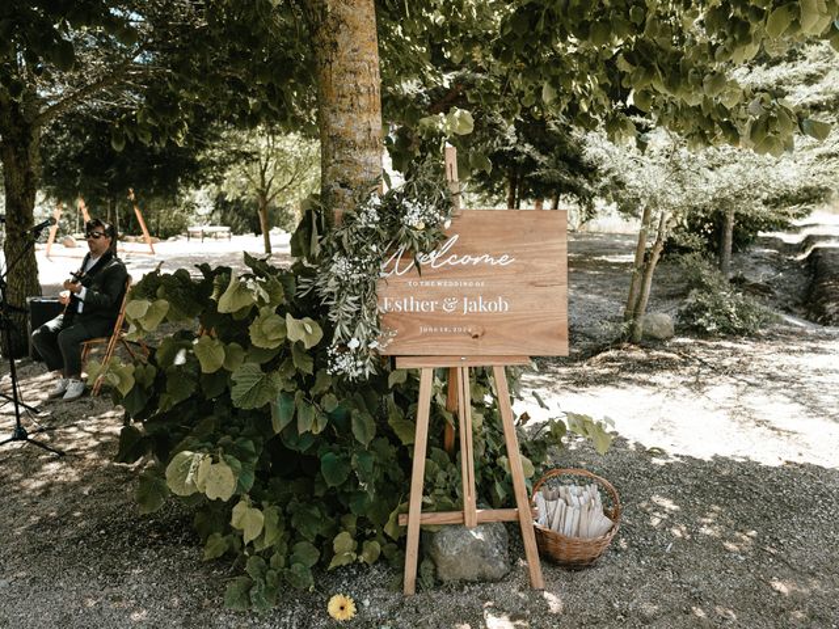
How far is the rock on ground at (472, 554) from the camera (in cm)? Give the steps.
Opposite edges: (424, 552), (509, 552)
Real span: about 38.9 cm
Span in the image = 509 - 424 = 85 px
Focal length: about 630 px
Depth = focal length * real span / span in the image = 630 * 38.9 / 85 = 288.3 cm
